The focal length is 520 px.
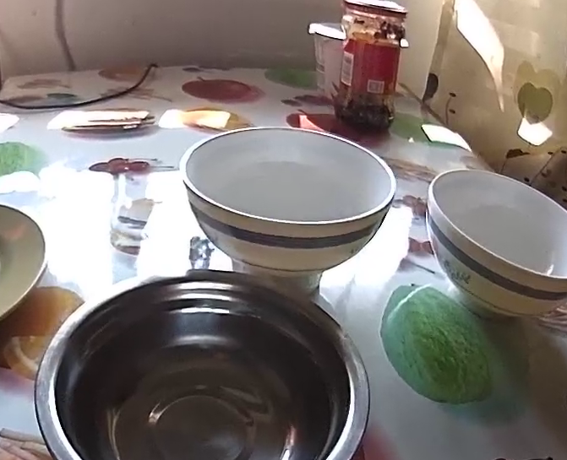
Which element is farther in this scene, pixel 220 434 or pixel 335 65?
pixel 335 65

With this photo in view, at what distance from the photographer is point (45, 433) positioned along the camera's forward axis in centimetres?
15.7

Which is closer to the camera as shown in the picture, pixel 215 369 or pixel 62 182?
pixel 215 369

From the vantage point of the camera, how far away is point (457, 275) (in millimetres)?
279

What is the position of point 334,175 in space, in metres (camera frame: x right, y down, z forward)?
(0.030, -0.032, 0.303)

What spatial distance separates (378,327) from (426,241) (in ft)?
0.356

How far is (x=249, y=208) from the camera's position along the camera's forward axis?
11.34 inches

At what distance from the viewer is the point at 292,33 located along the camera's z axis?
0.724m

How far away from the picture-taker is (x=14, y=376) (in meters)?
0.220

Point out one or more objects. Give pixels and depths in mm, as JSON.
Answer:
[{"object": "steel bowl", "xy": [198, 394], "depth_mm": 225}, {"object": "large white bowl", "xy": [285, 199], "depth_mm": 298}, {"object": "smaller white bowl", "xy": [511, 243], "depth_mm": 322}, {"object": "red-lidded jar", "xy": [370, 61], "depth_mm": 501}]

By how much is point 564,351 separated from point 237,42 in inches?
23.45

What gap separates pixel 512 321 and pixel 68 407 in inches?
10.41

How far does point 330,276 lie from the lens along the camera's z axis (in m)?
0.317

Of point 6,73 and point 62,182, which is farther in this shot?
point 6,73

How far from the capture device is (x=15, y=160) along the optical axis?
413mm

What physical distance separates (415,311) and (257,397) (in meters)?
0.120

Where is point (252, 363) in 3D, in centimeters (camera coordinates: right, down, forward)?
(-1.4, 6.1, 23.3)

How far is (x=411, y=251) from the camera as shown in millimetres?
354
